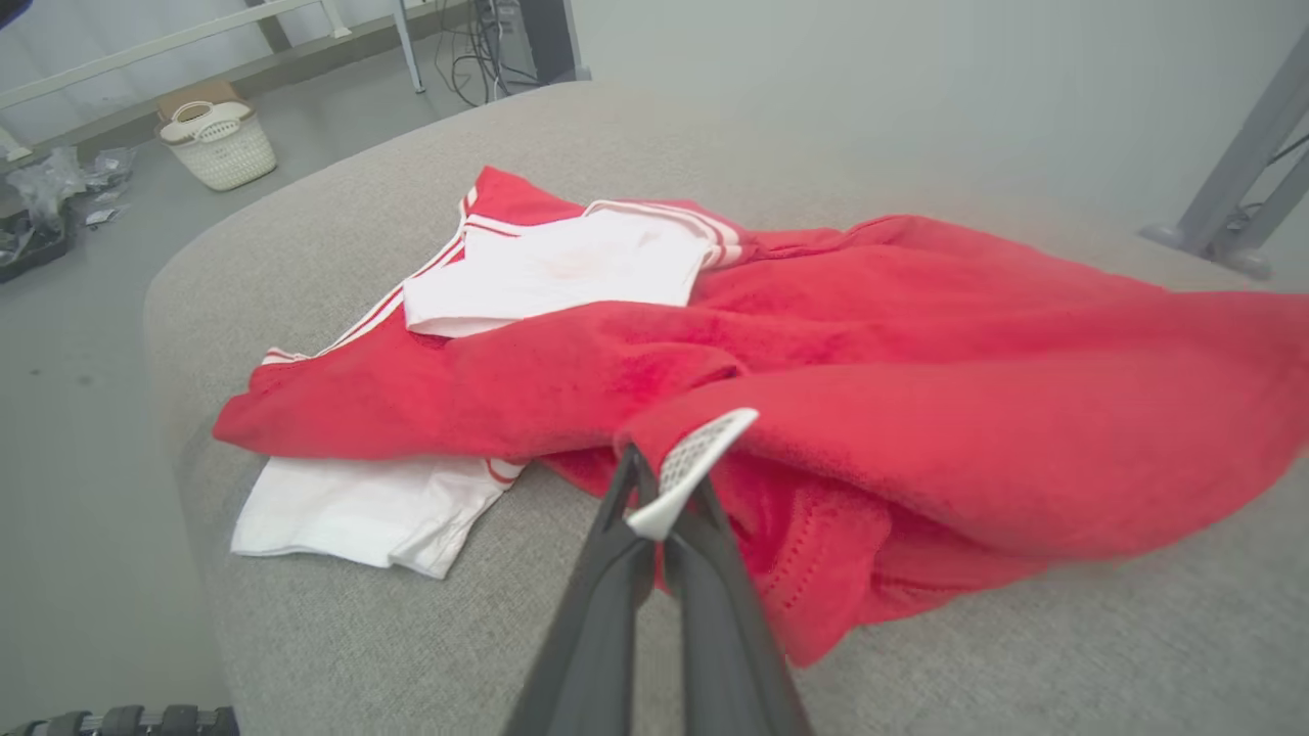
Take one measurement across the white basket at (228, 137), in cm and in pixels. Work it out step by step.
True span ≈ 20.1 cm
Endpoints: (181, 161), (258, 122)
Span in the image = √((258 − 181)² + (161 − 122)²) = 86 px
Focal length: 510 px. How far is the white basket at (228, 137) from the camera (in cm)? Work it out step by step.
Distance = focal length × true span ÷ span in the image = 510 × 20.1 ÷ 86 = 119.2 cm
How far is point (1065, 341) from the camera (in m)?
0.173
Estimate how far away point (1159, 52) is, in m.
0.412
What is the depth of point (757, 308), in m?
0.210
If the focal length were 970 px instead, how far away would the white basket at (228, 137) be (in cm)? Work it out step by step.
Distance = focal length × true span ÷ span in the image = 970 × 20.1 ÷ 86 = 226.7 cm
